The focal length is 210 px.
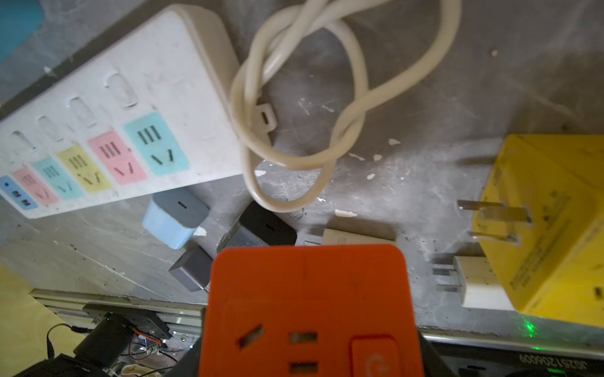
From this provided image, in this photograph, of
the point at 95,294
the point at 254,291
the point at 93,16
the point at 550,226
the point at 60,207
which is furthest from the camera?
the point at 95,294

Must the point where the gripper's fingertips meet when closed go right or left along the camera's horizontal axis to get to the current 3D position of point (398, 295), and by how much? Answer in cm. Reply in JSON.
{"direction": "right", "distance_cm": 2.5}

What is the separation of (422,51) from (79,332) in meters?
0.70

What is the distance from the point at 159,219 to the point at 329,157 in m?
0.16

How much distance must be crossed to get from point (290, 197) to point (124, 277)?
0.34m

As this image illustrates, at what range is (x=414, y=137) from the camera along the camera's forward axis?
123 mm

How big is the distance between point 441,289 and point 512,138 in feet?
0.41

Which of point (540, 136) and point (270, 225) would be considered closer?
point (540, 136)

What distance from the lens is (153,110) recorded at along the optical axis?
0.390 ft

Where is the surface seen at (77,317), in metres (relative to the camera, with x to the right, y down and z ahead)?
(-0.541, 0.281, 0.499)

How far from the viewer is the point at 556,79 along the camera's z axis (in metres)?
0.10

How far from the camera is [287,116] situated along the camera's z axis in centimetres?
13.4

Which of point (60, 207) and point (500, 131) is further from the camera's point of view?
point (60, 207)

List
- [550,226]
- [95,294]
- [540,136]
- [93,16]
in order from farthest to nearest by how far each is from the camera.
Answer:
[95,294]
[93,16]
[540,136]
[550,226]

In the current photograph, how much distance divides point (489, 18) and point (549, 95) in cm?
4.5

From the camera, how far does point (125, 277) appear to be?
324 mm

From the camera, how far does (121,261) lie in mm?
299

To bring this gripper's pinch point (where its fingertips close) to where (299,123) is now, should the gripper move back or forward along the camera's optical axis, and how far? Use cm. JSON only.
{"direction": "forward", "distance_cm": 4.0}

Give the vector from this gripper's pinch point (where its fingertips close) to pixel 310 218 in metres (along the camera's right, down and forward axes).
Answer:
(0.002, -0.029, 0.078)

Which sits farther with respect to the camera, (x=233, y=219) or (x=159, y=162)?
(x=233, y=219)

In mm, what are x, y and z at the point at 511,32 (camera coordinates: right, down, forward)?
(88, -63, 91)

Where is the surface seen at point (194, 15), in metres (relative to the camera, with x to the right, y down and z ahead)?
(-0.051, -0.074, 0.097)

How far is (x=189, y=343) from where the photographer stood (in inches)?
3.30

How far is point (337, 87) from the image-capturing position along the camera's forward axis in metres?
0.12

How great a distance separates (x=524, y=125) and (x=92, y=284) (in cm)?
58.8

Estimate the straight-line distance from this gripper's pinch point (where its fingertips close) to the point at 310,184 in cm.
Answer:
8.2

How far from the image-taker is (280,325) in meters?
0.06
